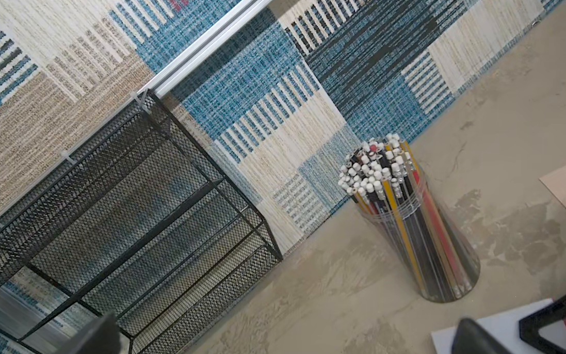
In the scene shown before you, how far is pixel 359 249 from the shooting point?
1.885ft

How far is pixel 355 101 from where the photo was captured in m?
0.660

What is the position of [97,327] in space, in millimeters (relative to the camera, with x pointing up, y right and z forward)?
(-37, -49, 96)

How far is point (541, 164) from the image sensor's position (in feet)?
1.506

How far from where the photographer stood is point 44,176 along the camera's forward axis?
1.826 ft

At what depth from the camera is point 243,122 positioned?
2.035 feet

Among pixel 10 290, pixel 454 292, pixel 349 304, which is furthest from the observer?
pixel 10 290

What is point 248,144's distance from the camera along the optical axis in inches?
25.00

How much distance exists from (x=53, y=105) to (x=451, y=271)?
1.940 ft

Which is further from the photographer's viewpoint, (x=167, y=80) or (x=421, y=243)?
(x=167, y=80)

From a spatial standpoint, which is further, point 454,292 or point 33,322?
point 33,322

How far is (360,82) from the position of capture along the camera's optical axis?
65.2 cm

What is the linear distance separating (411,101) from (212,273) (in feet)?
1.639

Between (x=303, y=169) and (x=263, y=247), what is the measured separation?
19.5 centimetres

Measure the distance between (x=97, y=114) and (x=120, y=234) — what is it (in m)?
0.200

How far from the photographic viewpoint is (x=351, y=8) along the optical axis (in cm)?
60.6

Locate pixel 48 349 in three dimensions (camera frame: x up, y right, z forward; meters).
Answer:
(-0.271, -0.398, 0.621)

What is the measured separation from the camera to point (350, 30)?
2.024 feet

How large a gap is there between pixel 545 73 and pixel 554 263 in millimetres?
344

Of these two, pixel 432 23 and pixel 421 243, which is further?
pixel 432 23

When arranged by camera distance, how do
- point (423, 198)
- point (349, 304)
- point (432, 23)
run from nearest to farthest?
point (423, 198), point (349, 304), point (432, 23)

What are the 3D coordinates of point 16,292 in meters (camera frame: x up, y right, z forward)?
(-0.177, -0.445, 0.600)

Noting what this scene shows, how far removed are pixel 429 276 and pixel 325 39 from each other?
40.5 centimetres
